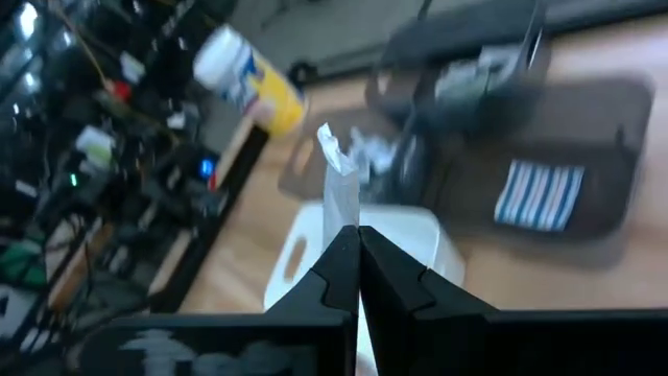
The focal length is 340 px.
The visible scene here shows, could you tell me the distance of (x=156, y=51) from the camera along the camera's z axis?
345.3 centimetres

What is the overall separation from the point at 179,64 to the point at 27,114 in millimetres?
1390

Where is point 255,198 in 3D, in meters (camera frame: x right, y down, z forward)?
(-0.155, 0.022, 0.690)

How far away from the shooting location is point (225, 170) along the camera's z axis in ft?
2.711

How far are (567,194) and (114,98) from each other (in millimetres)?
3895

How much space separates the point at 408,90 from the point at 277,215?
30.4cm

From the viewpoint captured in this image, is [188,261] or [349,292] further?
[188,261]

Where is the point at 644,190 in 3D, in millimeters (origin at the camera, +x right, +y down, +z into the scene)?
(255, 2, 275)

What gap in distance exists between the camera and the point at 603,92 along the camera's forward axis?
33.4 cm

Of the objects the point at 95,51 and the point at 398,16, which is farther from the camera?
the point at 95,51

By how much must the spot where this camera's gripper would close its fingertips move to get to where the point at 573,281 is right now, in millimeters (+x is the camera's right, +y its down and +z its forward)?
(188, 58, 168)

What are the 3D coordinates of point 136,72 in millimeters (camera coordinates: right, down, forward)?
(-1958, -1155, 3379)

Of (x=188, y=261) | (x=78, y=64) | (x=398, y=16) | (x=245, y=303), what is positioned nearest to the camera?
(x=245, y=303)

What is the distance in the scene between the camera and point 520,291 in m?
0.299

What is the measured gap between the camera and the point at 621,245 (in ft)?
0.878

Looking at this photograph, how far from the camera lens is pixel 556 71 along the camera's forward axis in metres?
0.379

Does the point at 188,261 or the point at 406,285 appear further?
the point at 188,261

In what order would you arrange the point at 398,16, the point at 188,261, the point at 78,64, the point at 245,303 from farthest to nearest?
the point at 78,64
the point at 398,16
the point at 188,261
the point at 245,303

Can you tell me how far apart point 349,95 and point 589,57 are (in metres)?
0.370

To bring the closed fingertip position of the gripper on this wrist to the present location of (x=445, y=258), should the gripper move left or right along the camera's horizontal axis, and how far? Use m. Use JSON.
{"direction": "right", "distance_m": 0.089}

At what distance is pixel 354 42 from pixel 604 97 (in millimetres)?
2208

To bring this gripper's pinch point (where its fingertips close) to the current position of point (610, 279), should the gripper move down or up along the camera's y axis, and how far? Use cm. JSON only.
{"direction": "down", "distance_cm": 5.3}

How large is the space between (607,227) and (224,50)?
582 millimetres

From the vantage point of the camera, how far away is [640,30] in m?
0.339

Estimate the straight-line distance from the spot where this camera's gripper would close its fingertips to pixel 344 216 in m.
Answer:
0.019

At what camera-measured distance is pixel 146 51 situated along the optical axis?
3409 millimetres

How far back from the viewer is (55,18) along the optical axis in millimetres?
3012
